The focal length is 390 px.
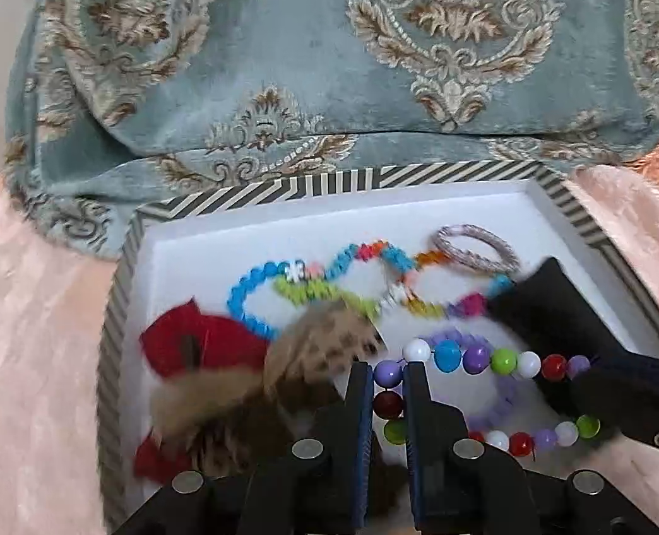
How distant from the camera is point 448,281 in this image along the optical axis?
247mm

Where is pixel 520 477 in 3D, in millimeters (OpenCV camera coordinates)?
(36, 42, 62)

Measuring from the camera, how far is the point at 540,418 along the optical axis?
180 mm

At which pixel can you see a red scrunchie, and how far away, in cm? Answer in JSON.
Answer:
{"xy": [193, 343], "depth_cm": 19.5}

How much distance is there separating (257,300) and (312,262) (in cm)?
4.6

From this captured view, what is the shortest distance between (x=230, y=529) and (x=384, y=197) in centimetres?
25.7

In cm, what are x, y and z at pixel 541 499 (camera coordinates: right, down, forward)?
(4.1, 4.7, 5.9)

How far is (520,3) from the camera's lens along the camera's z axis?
28.0cm

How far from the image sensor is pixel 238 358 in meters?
0.191

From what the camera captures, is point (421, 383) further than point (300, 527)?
Yes

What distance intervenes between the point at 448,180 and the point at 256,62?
19.9 centimetres

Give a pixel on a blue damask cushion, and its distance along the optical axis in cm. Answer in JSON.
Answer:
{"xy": [420, 9], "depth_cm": 29.1}

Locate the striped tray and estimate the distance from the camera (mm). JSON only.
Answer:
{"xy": [326, 180], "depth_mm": 274}

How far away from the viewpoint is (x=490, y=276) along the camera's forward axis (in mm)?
248

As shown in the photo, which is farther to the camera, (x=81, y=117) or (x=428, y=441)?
(x=81, y=117)

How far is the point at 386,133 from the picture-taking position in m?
0.335

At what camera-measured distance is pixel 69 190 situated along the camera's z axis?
305 mm

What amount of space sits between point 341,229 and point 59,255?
0.252 metres

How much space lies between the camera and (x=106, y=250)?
278mm

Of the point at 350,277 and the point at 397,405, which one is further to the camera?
the point at 350,277
